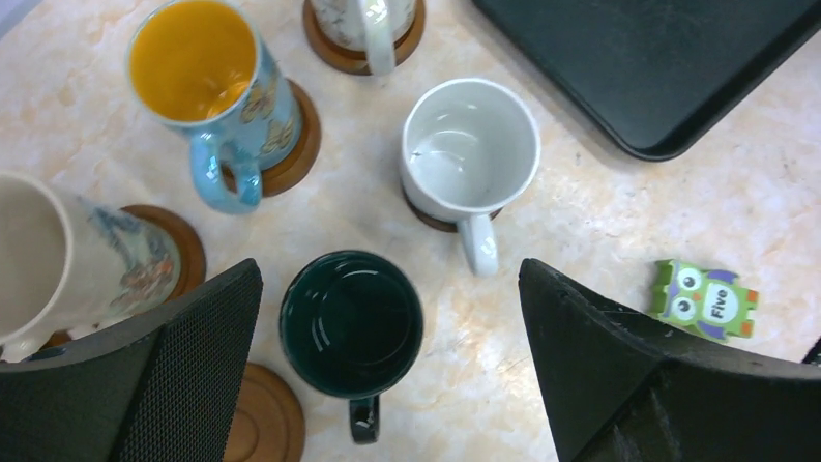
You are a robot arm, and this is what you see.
> Suppose I mirror this picture across its horizontal axis. Would the tray located at (654, 39) then appear on the right or left?
right
> To carry the dark green mug located at (350, 319) over to the cream mug located at (24, 259), should the arm head toward the left side of the frame?
yes
> To slide the tray located at (654, 39) to the horizontal centre of the photo, which way should it move, left or right?
left
> Measuring horizontal pixel position from the image's left edge, is the cream mug located at (24, 259) farther from that edge than the dark green mug located at (350, 319)?
no
